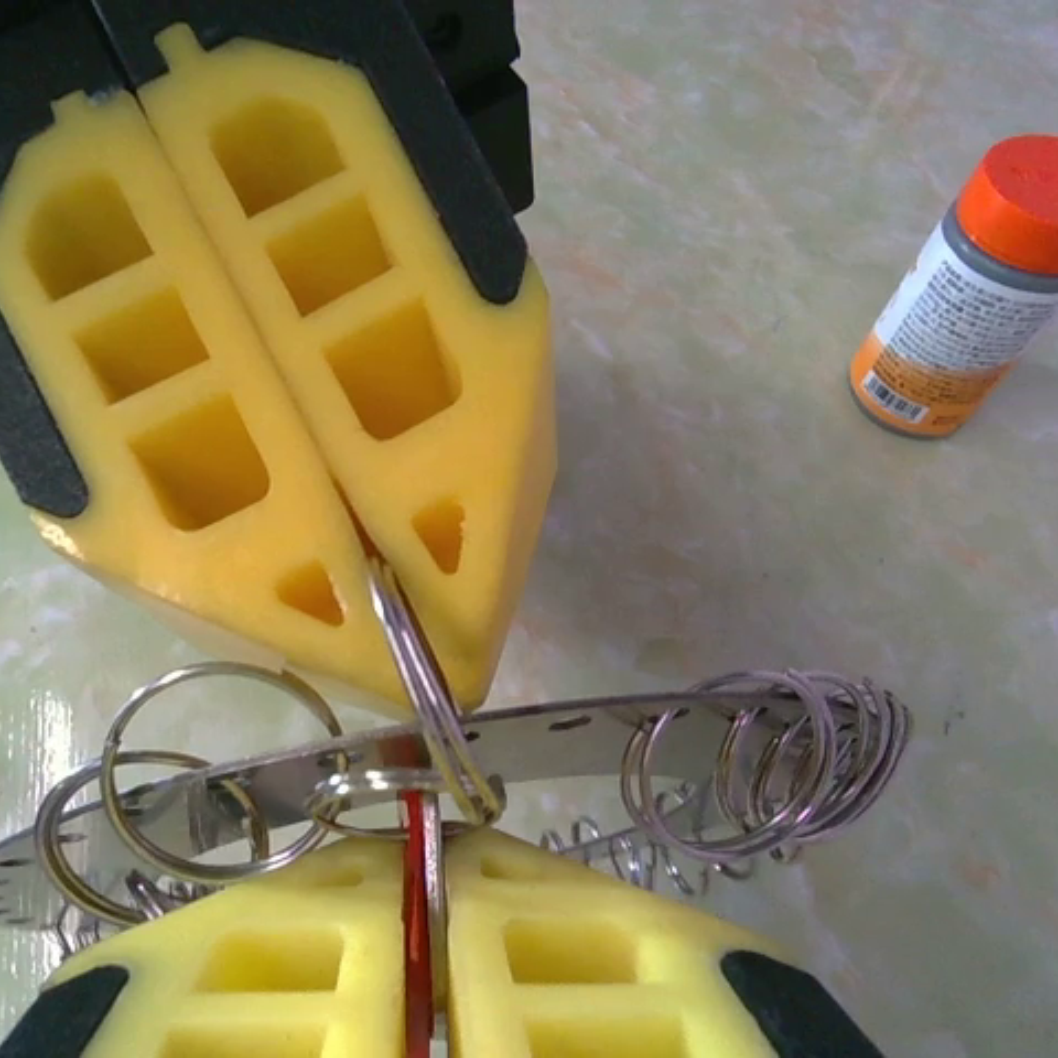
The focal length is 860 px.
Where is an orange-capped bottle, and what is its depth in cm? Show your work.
Pixel: (1021, 241)
Endpoints: (925, 242), (1044, 323)
Apparent size = sqrt((1044 - 925)**2 + (323 - 242)**2) = 144 px
Actual size ~ 4.9 cm
Depth = focal length * actual size / apparent size = 860 * 4.9 / 144 = 29.3 cm
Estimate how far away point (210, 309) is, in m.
0.077
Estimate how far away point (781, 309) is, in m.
0.402
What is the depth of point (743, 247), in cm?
42.4
